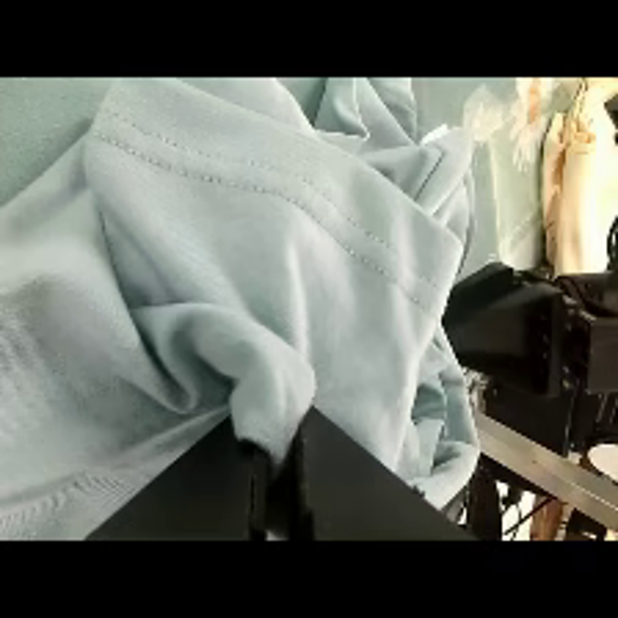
> From where this photo was taken, how far away is pixel <486, 241>, in inches?
21.7 in.
> From where this photo was taken, how far away is pixel <564, 200>, in inches?
25.5 in.
> From where this photo was taken, how far away is pixel <492, 398>, in inches?
21.1 in.
> From where this photo was taken, how far away is pixel <533, 255>, in inches?
27.0 in.
